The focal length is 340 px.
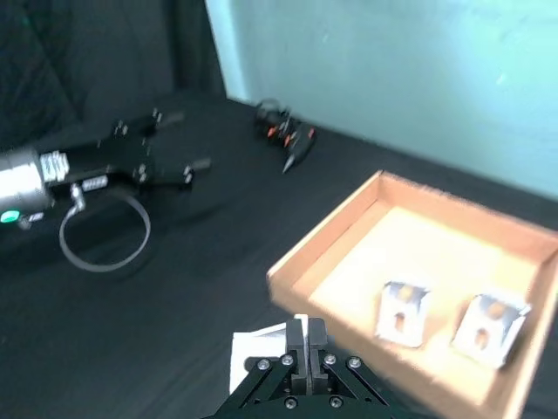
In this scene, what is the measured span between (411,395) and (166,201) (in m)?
0.361

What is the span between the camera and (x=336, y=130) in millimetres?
589

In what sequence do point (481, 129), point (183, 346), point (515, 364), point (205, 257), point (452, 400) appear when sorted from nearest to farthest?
point (452, 400) → point (515, 364) → point (183, 346) → point (205, 257) → point (481, 129)

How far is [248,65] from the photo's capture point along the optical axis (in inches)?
41.39

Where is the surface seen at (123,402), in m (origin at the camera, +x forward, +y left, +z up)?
(0.266, 0.121, -0.150)

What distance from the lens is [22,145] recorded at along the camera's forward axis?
2.409ft

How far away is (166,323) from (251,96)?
3.058ft

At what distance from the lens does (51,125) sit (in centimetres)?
75.3

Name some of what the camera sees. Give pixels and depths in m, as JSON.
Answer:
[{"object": "tan cardboard box", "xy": [324, 230], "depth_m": 0.357}]

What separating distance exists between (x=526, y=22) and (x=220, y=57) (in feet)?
2.519

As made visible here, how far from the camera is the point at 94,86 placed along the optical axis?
770 mm

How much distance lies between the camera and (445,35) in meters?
0.644

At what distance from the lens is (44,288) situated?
0.358 m

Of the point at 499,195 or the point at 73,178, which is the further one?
the point at 499,195

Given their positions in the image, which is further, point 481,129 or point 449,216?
point 481,129

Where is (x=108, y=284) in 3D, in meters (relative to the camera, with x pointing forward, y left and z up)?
(0.358, 0.178, -0.078)

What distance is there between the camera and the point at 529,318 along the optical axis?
28.5 cm

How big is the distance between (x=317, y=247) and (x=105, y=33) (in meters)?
0.709
